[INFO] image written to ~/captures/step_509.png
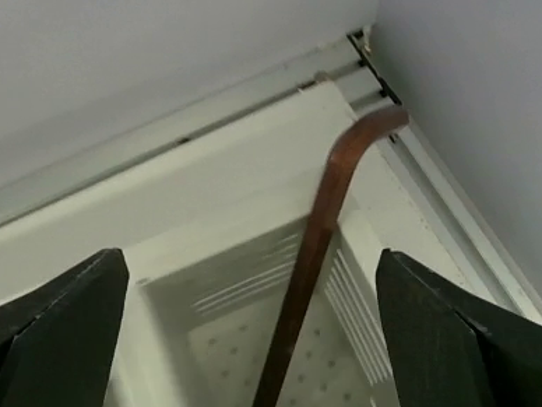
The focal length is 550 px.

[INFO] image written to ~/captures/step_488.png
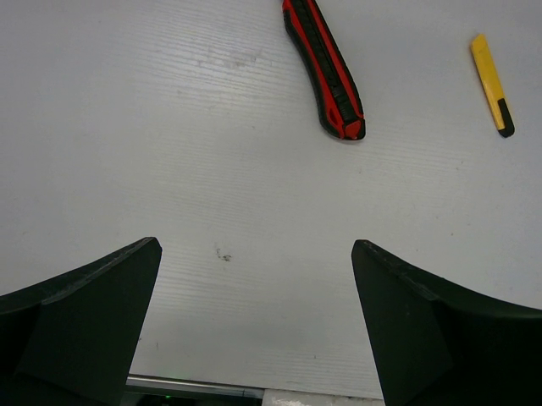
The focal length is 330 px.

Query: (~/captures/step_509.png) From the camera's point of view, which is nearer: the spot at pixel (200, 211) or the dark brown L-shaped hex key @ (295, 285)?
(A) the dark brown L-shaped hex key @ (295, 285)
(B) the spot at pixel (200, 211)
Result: A
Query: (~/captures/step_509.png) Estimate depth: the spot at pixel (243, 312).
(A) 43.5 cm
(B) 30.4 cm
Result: B
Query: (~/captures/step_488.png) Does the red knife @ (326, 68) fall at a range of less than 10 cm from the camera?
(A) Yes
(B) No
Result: B
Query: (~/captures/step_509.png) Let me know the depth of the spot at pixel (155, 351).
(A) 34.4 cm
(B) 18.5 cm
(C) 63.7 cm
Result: B
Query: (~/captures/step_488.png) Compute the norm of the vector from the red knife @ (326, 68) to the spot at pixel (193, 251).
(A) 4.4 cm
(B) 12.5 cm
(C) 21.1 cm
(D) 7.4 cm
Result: C
